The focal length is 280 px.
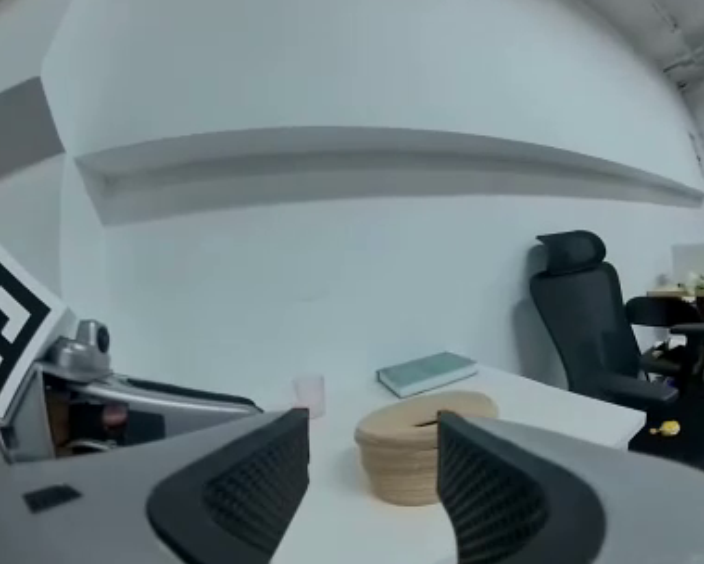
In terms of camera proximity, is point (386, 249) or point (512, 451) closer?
point (512, 451)

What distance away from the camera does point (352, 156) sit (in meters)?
0.866

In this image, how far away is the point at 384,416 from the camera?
418 mm

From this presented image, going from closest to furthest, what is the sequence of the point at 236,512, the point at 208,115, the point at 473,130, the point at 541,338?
the point at 236,512
the point at 208,115
the point at 473,130
the point at 541,338

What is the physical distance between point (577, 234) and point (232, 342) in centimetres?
134.5

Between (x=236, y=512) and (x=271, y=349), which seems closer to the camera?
(x=236, y=512)

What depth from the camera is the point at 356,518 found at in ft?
1.029

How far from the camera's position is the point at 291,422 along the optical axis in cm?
10.1

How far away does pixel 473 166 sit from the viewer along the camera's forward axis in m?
0.983

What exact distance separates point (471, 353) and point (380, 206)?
605 mm

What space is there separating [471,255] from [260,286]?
724 mm

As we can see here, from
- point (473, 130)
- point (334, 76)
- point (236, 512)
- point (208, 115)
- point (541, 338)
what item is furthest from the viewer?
point (541, 338)

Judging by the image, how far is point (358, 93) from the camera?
0.709 metres

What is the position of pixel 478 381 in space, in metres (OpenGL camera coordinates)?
(0.340, -0.270, -0.687)

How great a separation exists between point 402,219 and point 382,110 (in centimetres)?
34.6

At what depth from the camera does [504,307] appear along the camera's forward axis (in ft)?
3.217

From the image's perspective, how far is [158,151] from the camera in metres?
0.630

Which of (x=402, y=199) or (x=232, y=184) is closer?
(x=232, y=184)

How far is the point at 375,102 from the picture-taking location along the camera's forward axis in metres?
0.719

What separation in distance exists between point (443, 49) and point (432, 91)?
0.816 feet

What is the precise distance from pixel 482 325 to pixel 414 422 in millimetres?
684

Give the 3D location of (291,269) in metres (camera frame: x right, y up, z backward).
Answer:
(-0.175, 0.035, -0.805)

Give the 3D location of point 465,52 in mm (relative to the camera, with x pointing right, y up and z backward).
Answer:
(425, 879, -834)
